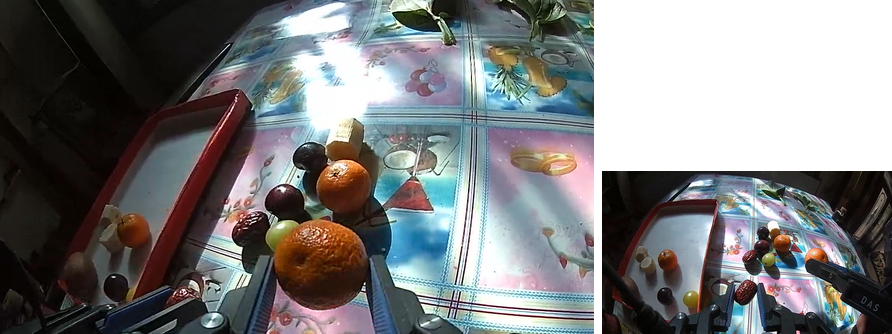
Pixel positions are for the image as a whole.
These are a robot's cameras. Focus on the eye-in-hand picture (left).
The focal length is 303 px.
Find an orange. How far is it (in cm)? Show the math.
Position in the image: (321, 264)
Opposite edges: (277, 280), (364, 249)
Size in the image = sqrt((364 - 277)^2 + (280 - 249)^2) = 92 px
Actual size: about 3.6 cm
Depth = focal length * actual size / size in the image = 303 * 3.6 / 92 = 11.9 cm
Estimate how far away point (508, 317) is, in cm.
12.8
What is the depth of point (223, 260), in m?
0.23
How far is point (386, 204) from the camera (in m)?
0.20
